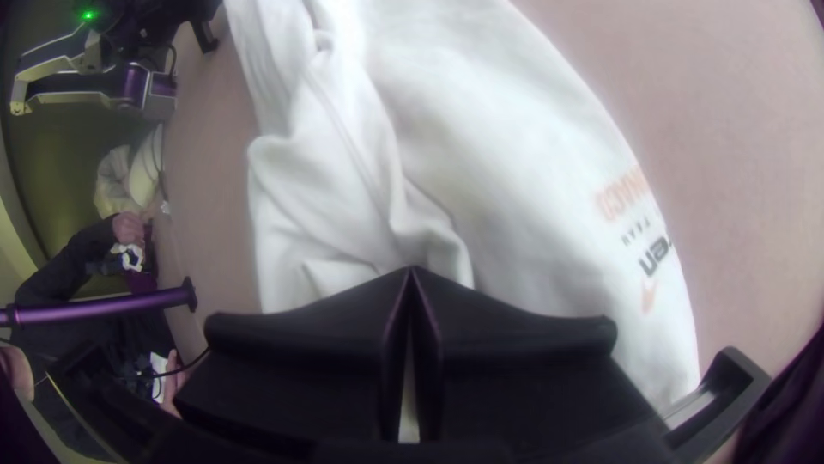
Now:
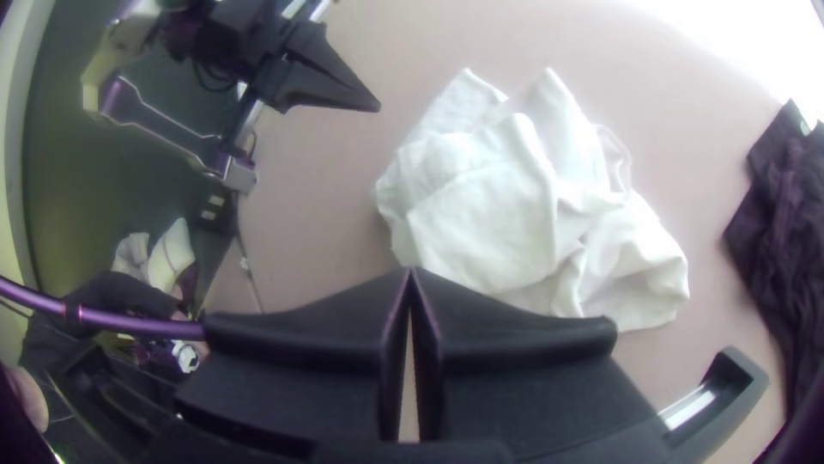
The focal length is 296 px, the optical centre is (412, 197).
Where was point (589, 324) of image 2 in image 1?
on the gripper
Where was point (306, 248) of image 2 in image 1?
[199, 207]
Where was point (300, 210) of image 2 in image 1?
[195, 156]
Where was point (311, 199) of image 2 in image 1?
[202, 143]
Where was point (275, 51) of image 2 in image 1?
out of view
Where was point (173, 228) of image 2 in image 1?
[152, 136]
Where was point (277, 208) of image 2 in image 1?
[183, 146]
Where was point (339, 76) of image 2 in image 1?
out of view
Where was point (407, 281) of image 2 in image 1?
on the gripper
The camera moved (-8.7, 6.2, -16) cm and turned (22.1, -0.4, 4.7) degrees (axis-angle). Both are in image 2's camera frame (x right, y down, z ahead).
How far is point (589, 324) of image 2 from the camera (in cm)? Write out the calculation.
Match in image 1: it moves with the camera, so can't triangulate
Depth ≈ 4.0 cm
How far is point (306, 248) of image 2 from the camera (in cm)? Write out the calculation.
Match in image 1: (199, 207)
Lens distortion: too large to triangulate
Depth ≈ 41.6 cm
